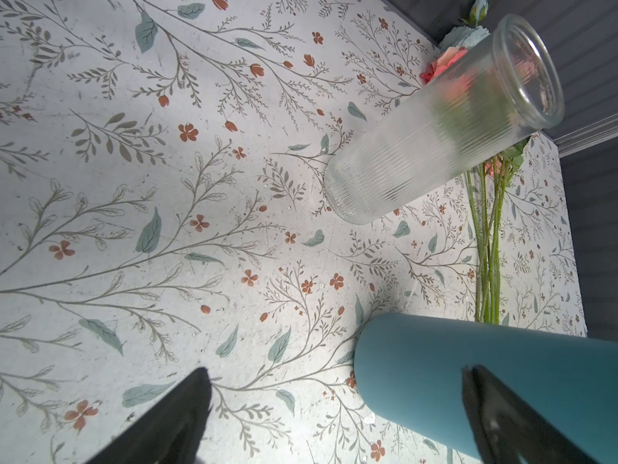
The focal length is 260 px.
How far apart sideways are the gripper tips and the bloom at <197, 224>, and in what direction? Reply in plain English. About 120 mm left, I think.
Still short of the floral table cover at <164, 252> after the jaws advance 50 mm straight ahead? Yes
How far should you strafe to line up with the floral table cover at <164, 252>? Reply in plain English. From here, 139 mm left.
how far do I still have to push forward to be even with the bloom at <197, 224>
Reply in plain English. 145 mm or so.
